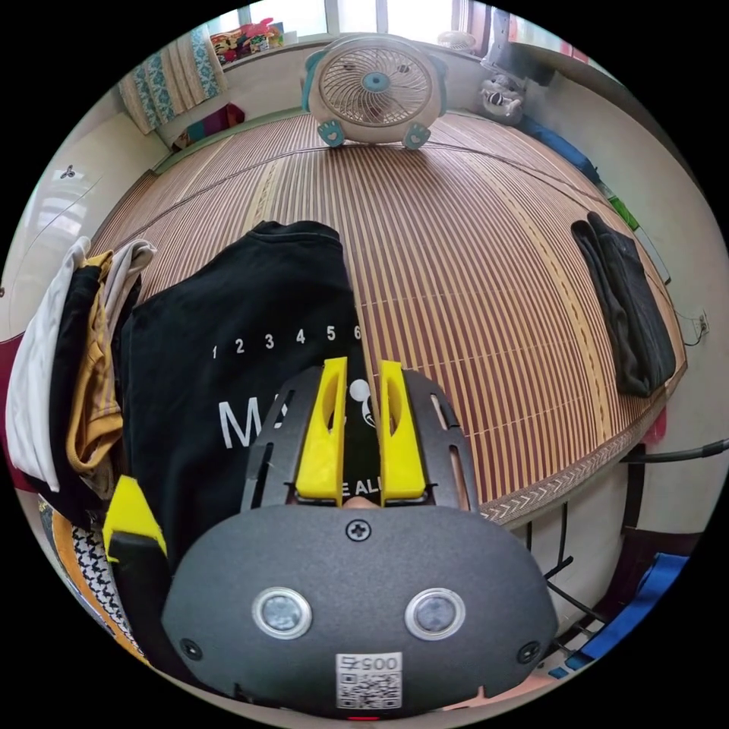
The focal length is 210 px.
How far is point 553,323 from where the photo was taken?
25.2 centimetres

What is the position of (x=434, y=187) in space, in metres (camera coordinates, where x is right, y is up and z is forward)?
(0.136, 0.365, 0.327)

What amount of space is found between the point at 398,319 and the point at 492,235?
0.251 meters

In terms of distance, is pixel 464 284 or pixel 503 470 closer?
pixel 503 470

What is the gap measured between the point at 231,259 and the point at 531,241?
20.01 inches

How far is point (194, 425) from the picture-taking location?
0.185m

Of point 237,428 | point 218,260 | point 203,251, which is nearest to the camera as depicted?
point 237,428

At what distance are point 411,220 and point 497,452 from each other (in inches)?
14.30

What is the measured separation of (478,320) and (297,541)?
11.34 inches

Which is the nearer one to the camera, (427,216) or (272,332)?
(272,332)

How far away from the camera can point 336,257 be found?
22.6cm

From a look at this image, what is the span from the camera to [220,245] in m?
0.286

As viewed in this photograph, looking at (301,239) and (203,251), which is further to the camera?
(203,251)

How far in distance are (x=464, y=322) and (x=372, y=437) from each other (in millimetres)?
181

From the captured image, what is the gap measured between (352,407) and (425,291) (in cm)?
17.5

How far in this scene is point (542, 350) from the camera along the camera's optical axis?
0.241 meters

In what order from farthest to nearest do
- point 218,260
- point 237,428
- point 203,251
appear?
point 203,251 > point 218,260 > point 237,428

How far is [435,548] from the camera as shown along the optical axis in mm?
40

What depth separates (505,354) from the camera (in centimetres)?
24.3

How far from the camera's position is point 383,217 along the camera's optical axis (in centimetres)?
29.6

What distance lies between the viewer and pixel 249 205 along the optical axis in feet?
1.031

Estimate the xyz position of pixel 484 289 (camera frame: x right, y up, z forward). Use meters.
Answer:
(0.167, 0.112, 0.265)

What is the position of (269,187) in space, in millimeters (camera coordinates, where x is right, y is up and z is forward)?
(-212, 390, 330)
